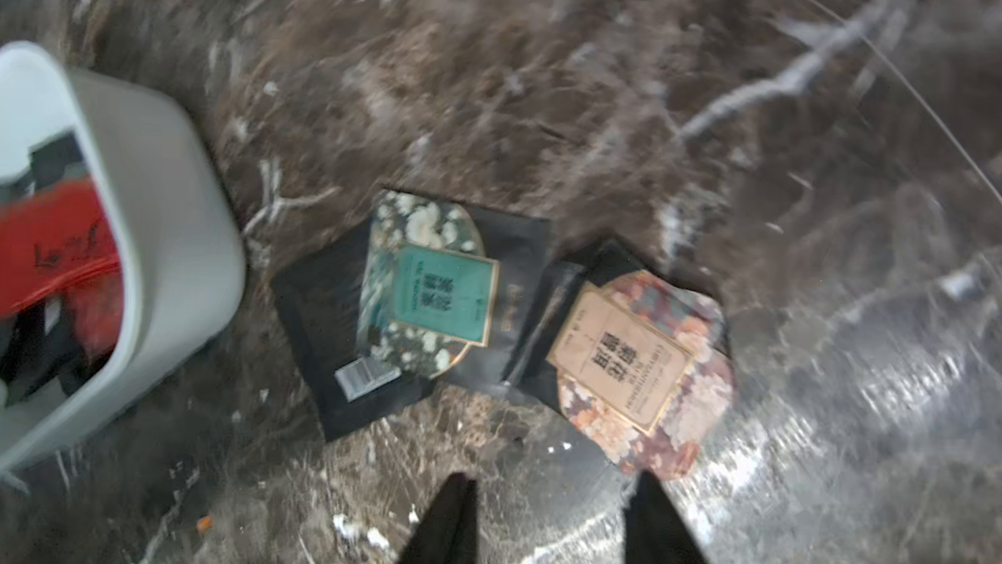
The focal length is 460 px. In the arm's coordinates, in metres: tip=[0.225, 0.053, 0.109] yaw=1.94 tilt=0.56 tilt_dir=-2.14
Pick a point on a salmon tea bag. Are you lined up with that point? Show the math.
Salmon tea bag: pixel (633, 367)
Where the gripper would land: (629, 356)
Error right in the picture ≈ 0.002 m
Error up in the picture ≈ -0.004 m
Picture right, in the arm's axes = (cos(yaw), sin(yaw)) = (cos(1.94), sin(1.94)) = (-0.361, 0.933)
Picture up, in the arm's axes = (-sin(yaw), cos(yaw)) = (-0.933, -0.361)
Move = error right × picture right + error up × picture up = 0.002 × (-0.361, 0.933) + (-0.004) × (-0.933, -0.361) = (0.003, 0.003) m
New position = tip + move = (0.225, 0.053) + (0.003, 0.003) = (0.228, 0.056) m
Length of the move = √(0.003² + 0.003²) = 0.004 m
Lined up (within 0.02 m)? 0.004 < 0.02, so yes
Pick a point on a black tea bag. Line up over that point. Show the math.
Black tea bag: pixel (323, 319)
Where the gripper would land: (629, 356)
Error right in the picture ≈ -0.159 m
Error up in the picture ≈ 0.002 m
Picture right, in the arm's axes = (cos(yaw), sin(yaw)) = (cos(1.94), sin(1.94)) = (-0.361, 0.933)
Picture up, in the arm's axes = (-sin(yaw), cos(yaw)) = (-0.933, -0.361)
Move = error right × picture right + error up × picture up = -0.159 × (-0.361, 0.933) + 0.002 × (-0.933, -0.361) = (0.056, -0.149) m
New position = tip + move = (0.225, 0.053) + (0.056, -0.149) = (0.281, -0.096) m
Length of the move = √(0.056² + (-0.149)²) = 0.159 m
Lined up already (within 0.02 m)? 0.159 ≥ 0.02, so no
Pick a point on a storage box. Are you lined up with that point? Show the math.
Storage box: pixel (169, 205)
Where the gripper would land: (629, 356)
Error right in the picture ≈ -0.219 m
Error up in the picture ≈ 0.057 m
Picture right, in the arm's axes = (cos(yaw), sin(yaw)) = (cos(1.94), sin(1.94)) = (-0.361, 0.933)
Picture up, in the arm's axes = (-sin(yaw), cos(yaw)) = (-0.933, -0.361)
Move = error right × picture right + error up × picture up = -0.219 × (-0.361, 0.933) + 0.057 × (-0.933, -0.361) = (0.026, -0.225) m
New position = tip + move = (0.225, 0.053) + (0.026, -0.225) = (0.251, -0.172) m
Length of the move = √(0.026² + (-0.225)²) = 0.226 m
Lined up (within 0.02 m)? 0.226 ≥ 0.02, so no
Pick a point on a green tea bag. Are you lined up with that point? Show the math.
Green tea bag: pixel (439, 297)
Where the gripper would land: (629, 356)
Error right in the picture ≈ -0.087 m
Error up in the picture ≈ 0.018 m
Picture right, in the arm's axes = (cos(yaw), sin(yaw)) = (cos(1.94), sin(1.94)) = (-0.361, 0.933)
Picture up, in the arm's axes = (-sin(yaw), cos(yaw)) = (-0.933, -0.361)
Move = error right × picture right + error up × picture up = -0.087 × (-0.361, 0.933) + 0.018 × (-0.933, -0.361) = (0.015, -0.088) m
New position = tip + move = (0.225, 0.053) + (0.015, -0.088) = (0.240, -0.035) m
Length of the move = √(0.015² + (-0.088)²) = 0.089 m
Lined up (within 0.02 m)? 0.089 ≥ 0.02, so no
